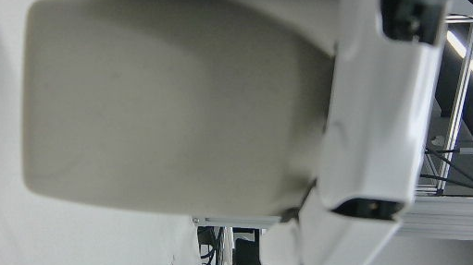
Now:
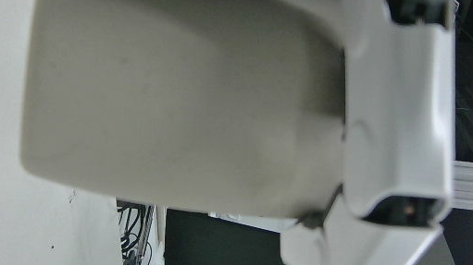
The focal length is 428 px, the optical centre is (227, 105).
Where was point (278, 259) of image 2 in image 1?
out of view
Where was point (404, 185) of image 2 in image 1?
moved
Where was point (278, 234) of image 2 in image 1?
hidden
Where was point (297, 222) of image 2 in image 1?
on the gripper
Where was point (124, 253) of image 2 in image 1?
out of view
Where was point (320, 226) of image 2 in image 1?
on the gripper
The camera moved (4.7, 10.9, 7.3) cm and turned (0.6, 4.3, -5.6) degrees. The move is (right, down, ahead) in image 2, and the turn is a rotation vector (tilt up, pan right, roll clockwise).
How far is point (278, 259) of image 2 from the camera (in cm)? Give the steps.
In image 1: out of view, so can't triangulate
Depth ~ 98.0 cm
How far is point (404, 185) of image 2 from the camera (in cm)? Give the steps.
In image 1: it moved, so can't triangulate
Depth ~ 7.8 cm
